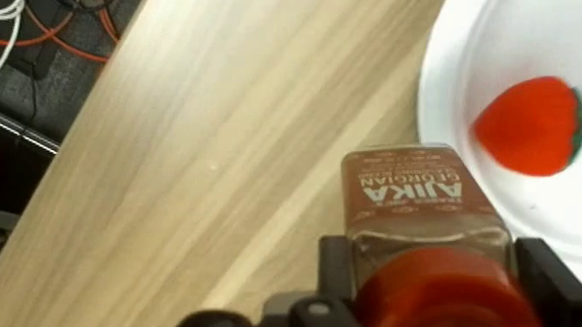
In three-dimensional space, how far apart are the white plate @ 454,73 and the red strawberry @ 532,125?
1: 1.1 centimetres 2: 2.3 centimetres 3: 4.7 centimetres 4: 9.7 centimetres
3

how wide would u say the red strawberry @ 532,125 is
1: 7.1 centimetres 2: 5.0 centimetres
2

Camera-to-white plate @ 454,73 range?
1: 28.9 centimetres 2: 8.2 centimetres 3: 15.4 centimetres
1

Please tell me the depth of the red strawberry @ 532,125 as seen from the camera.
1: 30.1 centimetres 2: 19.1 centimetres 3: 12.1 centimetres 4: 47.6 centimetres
1

